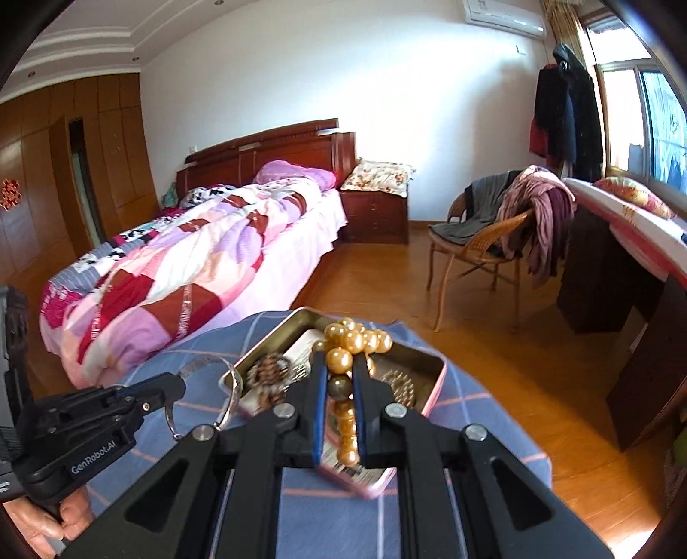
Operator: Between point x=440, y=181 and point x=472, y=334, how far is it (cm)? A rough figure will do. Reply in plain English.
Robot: Estimated: 152cm.
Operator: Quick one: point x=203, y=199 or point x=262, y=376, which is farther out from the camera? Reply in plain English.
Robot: I think point x=203, y=199.
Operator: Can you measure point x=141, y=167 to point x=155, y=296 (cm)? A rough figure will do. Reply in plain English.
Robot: Estimated: 311cm.
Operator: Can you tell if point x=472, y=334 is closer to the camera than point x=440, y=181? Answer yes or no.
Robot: yes
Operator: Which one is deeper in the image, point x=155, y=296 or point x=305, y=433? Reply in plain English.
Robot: I think point x=155, y=296.
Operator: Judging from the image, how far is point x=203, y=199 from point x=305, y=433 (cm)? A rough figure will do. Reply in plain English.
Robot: Estimated: 238cm.
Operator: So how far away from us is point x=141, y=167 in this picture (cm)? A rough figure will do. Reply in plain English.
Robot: 246cm.
